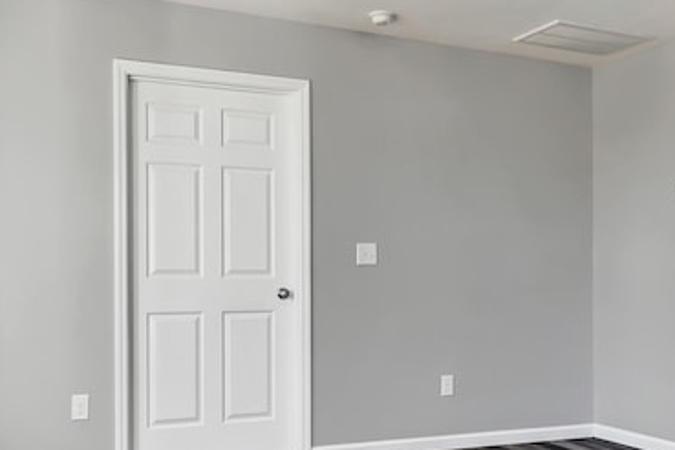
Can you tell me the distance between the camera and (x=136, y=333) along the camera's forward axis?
4174mm

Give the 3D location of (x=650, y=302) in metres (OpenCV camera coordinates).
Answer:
(1.88, 0.47, 4.76)

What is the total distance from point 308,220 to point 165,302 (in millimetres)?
883

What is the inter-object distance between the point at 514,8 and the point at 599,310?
6.80 ft

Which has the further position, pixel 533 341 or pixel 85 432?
pixel 533 341

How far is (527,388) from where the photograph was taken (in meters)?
5.00

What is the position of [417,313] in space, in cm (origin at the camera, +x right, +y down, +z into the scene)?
(48, 53, 474)

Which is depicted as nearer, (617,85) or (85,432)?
(85,432)

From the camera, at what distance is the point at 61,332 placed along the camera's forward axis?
3.98 m

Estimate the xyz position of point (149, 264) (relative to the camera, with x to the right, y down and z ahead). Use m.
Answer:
(-0.97, 0.21, 4.23)

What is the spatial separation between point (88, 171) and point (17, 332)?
848 millimetres

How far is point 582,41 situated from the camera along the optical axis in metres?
4.72

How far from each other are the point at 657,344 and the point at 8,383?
356 cm

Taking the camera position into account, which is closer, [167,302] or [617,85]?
[167,302]

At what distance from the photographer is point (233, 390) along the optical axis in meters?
4.38

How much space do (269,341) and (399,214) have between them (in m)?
1.05

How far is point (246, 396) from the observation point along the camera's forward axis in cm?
440

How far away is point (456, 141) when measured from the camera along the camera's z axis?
4.91 meters

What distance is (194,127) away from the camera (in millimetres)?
4383

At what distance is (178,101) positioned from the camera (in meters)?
4.35

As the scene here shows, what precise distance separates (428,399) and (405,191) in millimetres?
1242
